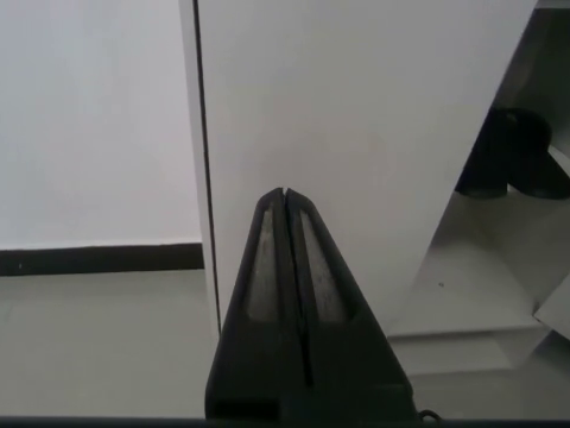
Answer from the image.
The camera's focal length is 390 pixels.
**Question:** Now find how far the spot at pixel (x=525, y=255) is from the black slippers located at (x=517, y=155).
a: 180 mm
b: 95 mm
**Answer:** a

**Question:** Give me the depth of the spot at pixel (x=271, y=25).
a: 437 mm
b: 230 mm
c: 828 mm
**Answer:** b

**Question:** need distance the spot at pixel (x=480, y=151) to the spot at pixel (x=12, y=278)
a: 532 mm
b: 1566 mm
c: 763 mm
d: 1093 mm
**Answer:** c

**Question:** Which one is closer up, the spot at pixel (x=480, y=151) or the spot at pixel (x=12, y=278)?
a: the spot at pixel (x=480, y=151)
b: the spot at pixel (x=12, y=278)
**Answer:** a

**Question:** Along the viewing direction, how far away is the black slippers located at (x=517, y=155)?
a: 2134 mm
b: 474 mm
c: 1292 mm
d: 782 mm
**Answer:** b

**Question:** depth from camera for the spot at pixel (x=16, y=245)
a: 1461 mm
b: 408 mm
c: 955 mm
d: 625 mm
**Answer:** d

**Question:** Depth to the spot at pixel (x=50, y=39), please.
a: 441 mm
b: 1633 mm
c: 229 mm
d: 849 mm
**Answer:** a

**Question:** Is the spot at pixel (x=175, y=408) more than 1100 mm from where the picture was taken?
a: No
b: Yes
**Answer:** a

